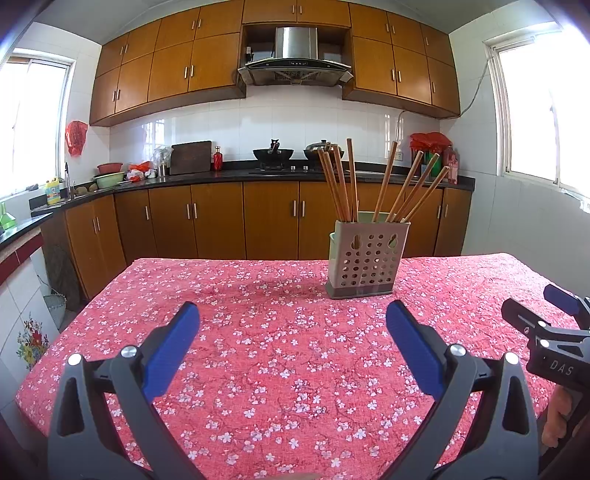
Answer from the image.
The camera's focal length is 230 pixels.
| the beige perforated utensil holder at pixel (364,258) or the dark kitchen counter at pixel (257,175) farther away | the dark kitchen counter |
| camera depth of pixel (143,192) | 4.8 feet |
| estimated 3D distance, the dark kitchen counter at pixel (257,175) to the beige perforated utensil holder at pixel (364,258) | 4.2 feet |
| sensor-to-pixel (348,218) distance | 1.2 feet |
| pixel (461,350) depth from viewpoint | 0.2 feet |
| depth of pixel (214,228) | 5.2 feet |
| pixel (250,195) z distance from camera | 5.0 feet |
